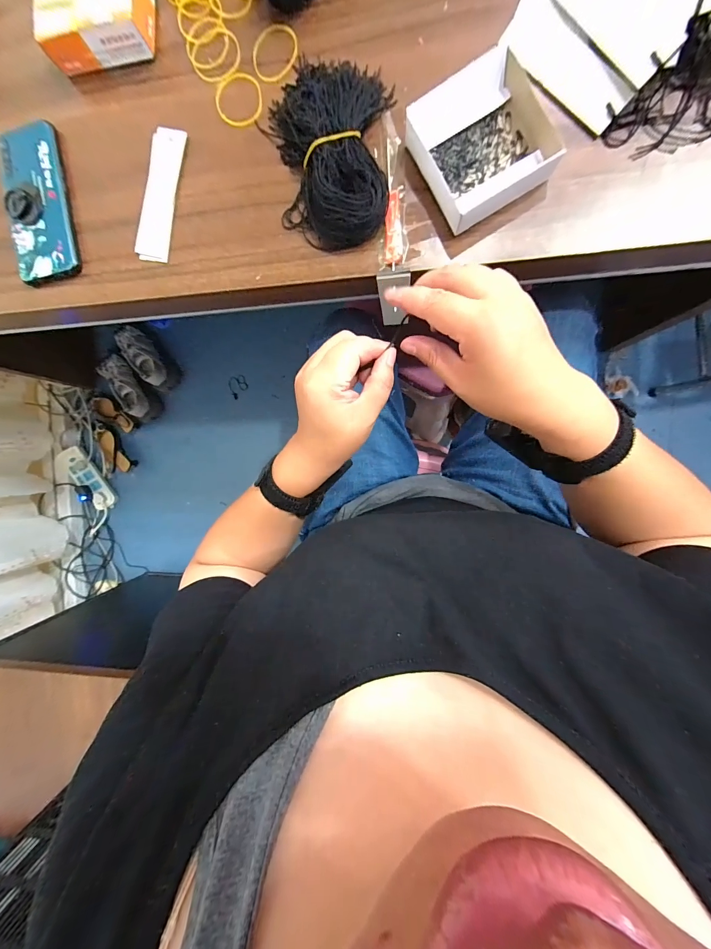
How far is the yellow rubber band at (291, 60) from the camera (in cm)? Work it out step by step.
Endpoints: (275, 25), (275, 84)
True span ≈ 5.8 cm
Span in the image = 84 - 25 = 59 px
Focal length ≈ 330 px
Depth = focal length * true span / span in the image = 330 * 5.8 / 59 = 32.4 cm
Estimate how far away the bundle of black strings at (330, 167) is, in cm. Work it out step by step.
Endpoints: (337, 61), (324, 251)
True span ≈ 17.8 cm
Span in the image = sqrt((337 - 324)^2 + (251 - 61)^2) = 190 px
Depth = focal length * true span / span in the image = 330 * 17.8 / 190 = 30.9 cm
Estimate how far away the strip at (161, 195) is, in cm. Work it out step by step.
Endpoints: (170, 128), (150, 262)
True span ≈ 14.2 cm
Span in the image = sqrt((170 - 150)^2 + (262 - 128)^2) = 135 px
Depth = focal length * true span / span in the image = 330 * 14.2 / 135 = 34.7 cm
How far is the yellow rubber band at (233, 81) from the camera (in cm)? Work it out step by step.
Endpoints: (238, 71), (238, 128)
True span ≈ 5.8 cm
Span in the image = 128 - 71 = 57 px
Depth = focal length * true span / span in the image = 330 * 5.8 / 57 = 33.6 cm
